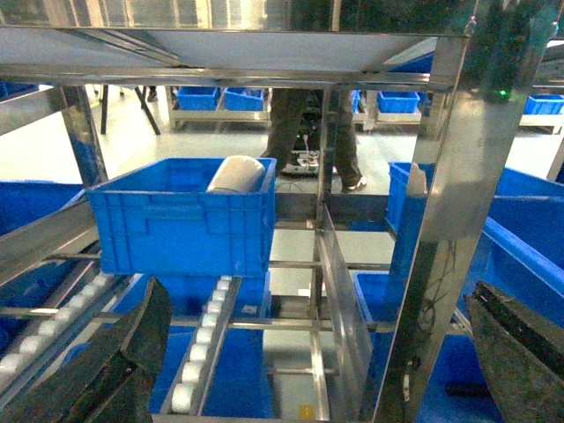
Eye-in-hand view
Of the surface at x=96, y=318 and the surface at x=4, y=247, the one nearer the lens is the surface at x=96, y=318.
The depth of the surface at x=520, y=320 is eighty millimetres.
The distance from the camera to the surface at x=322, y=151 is nine hundred fifty-one millimetres.
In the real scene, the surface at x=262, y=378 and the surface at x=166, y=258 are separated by three hundred twenty-nine millimetres, point to point.
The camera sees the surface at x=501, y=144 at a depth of one hundred eighty-seven millimetres.
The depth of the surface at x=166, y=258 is six hundred forty-six millimetres.
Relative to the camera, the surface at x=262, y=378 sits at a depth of seven hundred forty-three millimetres.
